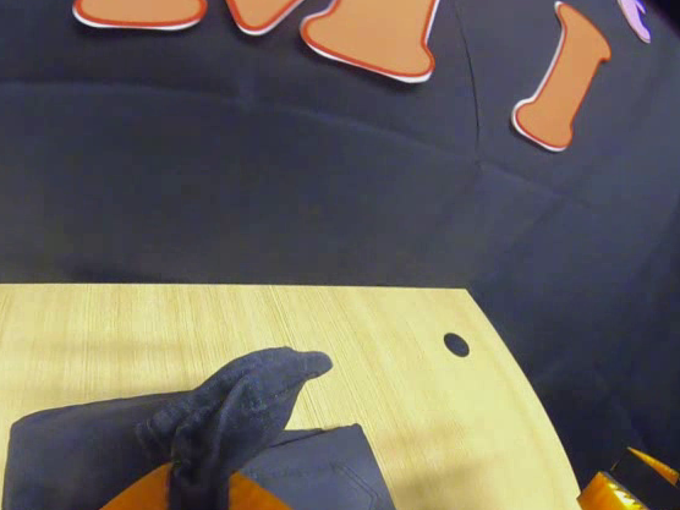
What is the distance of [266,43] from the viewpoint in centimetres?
25.7

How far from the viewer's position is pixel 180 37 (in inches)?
8.96

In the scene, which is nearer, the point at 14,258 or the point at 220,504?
the point at 220,504

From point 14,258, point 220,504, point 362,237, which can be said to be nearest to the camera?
point 220,504

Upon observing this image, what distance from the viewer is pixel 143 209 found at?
1.041 ft

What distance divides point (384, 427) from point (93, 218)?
0.355 metres

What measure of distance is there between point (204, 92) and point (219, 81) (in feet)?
0.050

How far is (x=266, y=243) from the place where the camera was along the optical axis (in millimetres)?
402

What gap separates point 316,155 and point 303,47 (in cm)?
11.4

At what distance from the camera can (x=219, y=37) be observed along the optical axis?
240mm

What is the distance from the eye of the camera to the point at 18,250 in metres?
0.283

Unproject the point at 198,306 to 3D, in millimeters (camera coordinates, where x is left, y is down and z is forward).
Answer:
(147, 60, 385)

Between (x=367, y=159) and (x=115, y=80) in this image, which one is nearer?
(x=115, y=80)

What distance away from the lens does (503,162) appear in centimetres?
44.5

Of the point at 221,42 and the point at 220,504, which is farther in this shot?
the point at 221,42

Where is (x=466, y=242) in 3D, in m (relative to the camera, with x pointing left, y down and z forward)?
(-0.182, -0.024, 0.539)

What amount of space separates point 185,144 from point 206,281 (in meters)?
0.184

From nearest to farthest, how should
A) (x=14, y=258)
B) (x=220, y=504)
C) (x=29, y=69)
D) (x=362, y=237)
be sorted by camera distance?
(x=220, y=504), (x=29, y=69), (x=14, y=258), (x=362, y=237)

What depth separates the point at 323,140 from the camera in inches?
13.31

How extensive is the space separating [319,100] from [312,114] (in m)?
0.015

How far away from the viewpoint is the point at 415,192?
42.9 cm

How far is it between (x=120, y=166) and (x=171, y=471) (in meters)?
0.272

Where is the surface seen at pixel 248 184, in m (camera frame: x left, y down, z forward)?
(0.078, -0.074, 0.342)
